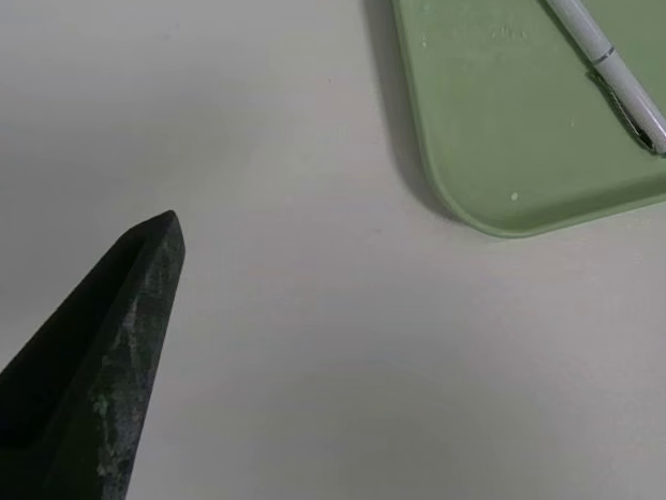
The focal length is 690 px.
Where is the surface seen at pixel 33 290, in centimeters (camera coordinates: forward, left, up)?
(22.1, 9.2, -1.3)

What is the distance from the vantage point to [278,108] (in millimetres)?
229

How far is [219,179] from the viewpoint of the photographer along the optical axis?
22.8 centimetres

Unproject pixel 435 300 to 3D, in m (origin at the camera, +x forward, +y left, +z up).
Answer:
(0.249, -0.038, -0.018)

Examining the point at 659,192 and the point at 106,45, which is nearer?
the point at 106,45

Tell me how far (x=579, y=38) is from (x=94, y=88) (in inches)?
6.45

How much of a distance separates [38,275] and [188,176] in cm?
5.5

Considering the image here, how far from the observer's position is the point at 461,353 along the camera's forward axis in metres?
0.26

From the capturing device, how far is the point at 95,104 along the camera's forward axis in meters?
0.22

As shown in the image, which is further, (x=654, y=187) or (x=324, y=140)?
(x=654, y=187)

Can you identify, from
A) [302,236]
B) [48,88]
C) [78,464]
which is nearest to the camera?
[78,464]

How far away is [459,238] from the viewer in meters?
0.25

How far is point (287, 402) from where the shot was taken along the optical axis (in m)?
0.24

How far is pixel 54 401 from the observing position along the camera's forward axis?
3.26 inches

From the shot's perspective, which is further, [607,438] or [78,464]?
[607,438]

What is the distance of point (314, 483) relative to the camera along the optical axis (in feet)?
0.82

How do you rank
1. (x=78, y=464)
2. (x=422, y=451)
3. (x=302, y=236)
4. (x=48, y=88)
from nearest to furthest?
(x=78, y=464) < (x=48, y=88) < (x=302, y=236) < (x=422, y=451)

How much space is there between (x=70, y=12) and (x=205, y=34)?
3.9 cm

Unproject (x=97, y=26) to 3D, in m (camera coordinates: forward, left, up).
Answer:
(0.214, 0.071, 0.067)

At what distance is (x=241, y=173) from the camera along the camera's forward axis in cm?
22.9

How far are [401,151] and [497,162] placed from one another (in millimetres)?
35

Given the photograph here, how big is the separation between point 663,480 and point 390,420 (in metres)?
0.13

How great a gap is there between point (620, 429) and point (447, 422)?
0.08m
